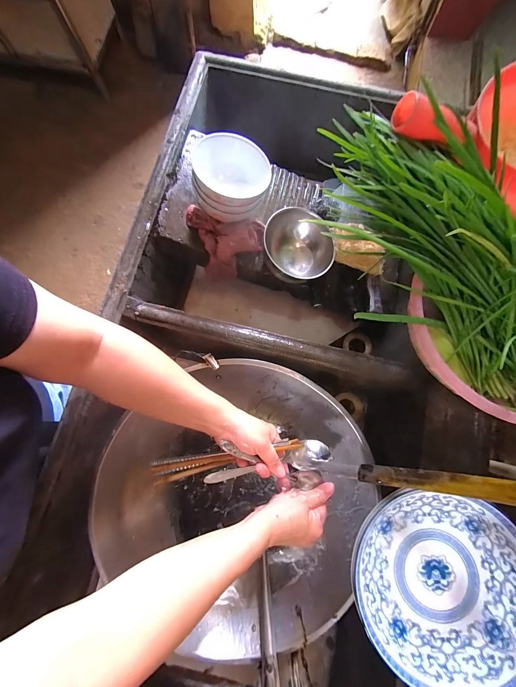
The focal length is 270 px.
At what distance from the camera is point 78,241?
4.150 feet

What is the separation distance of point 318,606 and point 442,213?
565 mm

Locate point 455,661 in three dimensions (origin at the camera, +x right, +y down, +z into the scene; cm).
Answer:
(21.6, 34.9, 29.6)

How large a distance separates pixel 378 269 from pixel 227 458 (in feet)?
1.327

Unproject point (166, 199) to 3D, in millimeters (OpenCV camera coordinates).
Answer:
(-150, -235, 440)

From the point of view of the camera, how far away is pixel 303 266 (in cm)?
46.4

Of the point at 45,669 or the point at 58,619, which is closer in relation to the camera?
the point at 45,669

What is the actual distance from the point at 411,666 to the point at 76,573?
16.31 inches

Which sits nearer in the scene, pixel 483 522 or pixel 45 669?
pixel 45 669

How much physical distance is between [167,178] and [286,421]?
45.7cm

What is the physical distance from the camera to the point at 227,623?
413 millimetres

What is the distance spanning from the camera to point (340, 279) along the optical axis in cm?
49.1

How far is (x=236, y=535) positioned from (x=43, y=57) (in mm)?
2208

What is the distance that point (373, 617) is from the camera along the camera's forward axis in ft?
0.992

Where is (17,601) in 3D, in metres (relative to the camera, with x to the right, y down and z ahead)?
(-0.289, 0.310, 0.325)

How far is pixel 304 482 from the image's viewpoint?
1.251 feet

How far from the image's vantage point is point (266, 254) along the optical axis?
1.399 feet

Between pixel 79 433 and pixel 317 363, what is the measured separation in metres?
0.343

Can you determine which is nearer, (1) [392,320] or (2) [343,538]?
(1) [392,320]

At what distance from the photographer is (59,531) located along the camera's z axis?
367 mm

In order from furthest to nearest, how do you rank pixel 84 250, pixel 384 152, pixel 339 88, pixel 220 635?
pixel 84 250, pixel 339 88, pixel 220 635, pixel 384 152

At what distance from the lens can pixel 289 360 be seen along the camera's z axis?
0.418 meters

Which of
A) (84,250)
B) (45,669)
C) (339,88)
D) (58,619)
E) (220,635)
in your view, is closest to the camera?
(45,669)
